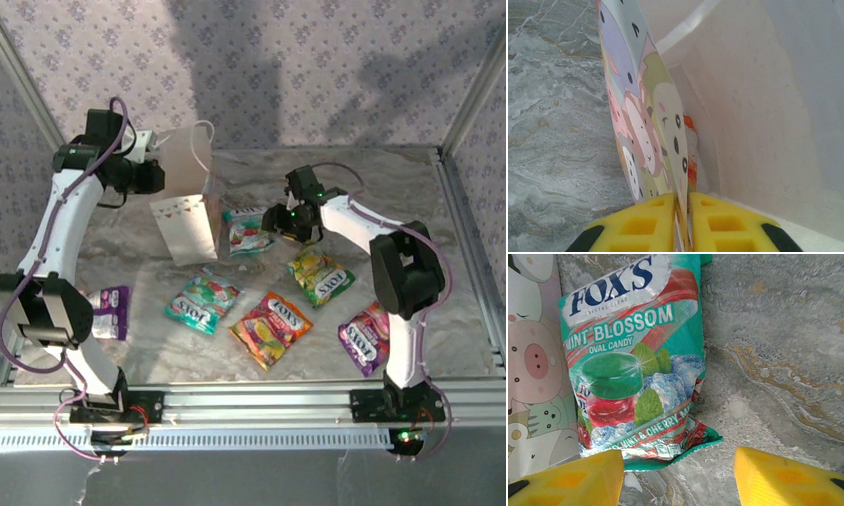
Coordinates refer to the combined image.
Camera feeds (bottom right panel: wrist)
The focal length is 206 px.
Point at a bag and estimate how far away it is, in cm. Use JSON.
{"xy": [623, 364], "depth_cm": 12.9}
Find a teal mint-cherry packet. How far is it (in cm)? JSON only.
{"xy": [634, 364], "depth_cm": 12.5}
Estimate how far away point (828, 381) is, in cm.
10.8
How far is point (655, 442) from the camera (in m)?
0.127
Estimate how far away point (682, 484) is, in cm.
16.5
